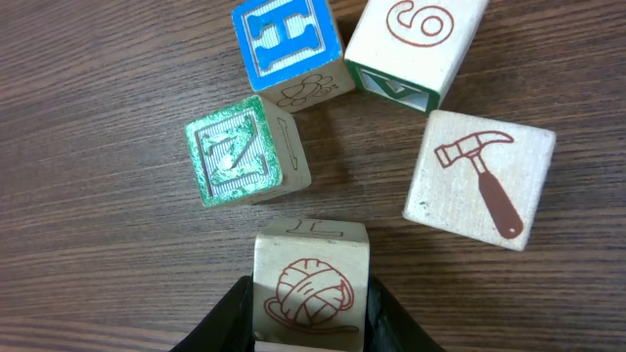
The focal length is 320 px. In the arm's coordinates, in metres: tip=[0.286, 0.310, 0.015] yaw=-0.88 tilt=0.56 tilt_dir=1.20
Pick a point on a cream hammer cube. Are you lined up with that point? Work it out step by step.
Cream hammer cube: pixel (485, 156)
Spot straight below the gripper: (309, 291)
Offset right in the image ≈ 0.047 m
Offset up in the image ≈ 0.038 m
Image right, in the arm's axes = (cos(yaw), sin(yaw)) = (cos(-0.88), sin(-0.88)) = (0.637, -0.771)
Image up, in the arm's axes = (-sin(yaw), cos(yaw)) = (0.771, 0.637)
Move = offset right × image right + offset up × image up = 0.047 × (0.637, -0.771) + 0.038 × (0.771, 0.637) = (0.059, -0.012) m
Target = tip + move = (0.286, 0.310) + (0.059, -0.012) = (0.345, 0.298) m
Length of the move = √(0.059² + (-0.012)²) = 0.060 m
Lined up (within 0.02 m)? 0.060 ≥ 0.02, so no
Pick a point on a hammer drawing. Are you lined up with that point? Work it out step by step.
Hammer drawing: pixel (466, 148)
Spot straight below the gripper: (309, 291)
Offset right in the image ≈ 0.042 m
Offset up in the image ≈ 0.040 m
Image right, in the arm's axes = (cos(yaw), sin(yaw)) = (cos(-0.88), sin(-0.88)) = (0.637, -0.771)
Image up, in the arm's axes = (-sin(yaw), cos(yaw)) = (0.771, 0.637)
Move = offset right × image right + offset up × image up = 0.042 × (0.637, -0.771) + 0.040 × (0.771, 0.637) = (0.058, -0.007) m
Target = tip + move = (0.286, 0.310) + (0.058, -0.007) = (0.344, 0.303) m
Length of the move = √(0.058² + (-0.007)²) = 0.058 m
Lined up (within 0.02 m)? 0.058 ≥ 0.02, so no
